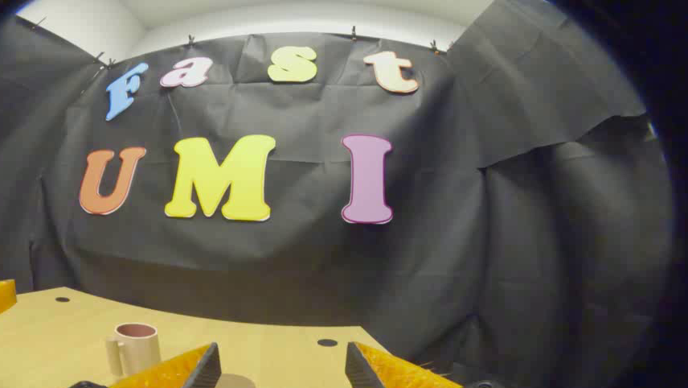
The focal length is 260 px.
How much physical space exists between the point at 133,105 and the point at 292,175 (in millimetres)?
844

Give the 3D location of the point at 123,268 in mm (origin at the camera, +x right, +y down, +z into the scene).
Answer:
(-704, 249, 565)

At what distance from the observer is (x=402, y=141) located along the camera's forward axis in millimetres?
821

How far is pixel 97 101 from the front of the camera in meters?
0.778

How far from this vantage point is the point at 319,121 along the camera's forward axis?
0.839m

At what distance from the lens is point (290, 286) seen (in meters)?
0.671

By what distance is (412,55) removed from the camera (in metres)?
0.989

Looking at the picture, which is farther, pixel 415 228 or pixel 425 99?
pixel 425 99

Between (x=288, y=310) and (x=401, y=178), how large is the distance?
1.844ft

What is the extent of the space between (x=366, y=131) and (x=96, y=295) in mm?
1165

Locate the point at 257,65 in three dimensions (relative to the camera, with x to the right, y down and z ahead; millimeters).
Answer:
(-317, -629, 911)

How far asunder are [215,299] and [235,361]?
0.311 metres

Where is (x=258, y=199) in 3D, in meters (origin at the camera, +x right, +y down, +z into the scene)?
(-0.251, 0.014, 0.728)

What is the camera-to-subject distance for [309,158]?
2.576 feet

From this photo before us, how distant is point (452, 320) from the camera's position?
2.268 ft

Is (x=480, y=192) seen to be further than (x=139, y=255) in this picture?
Yes

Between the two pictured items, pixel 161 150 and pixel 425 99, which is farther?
pixel 425 99

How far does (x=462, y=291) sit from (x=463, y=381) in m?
0.369

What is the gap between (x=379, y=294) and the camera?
2.298 ft

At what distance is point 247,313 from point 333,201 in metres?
0.452

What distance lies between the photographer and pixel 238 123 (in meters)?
0.814
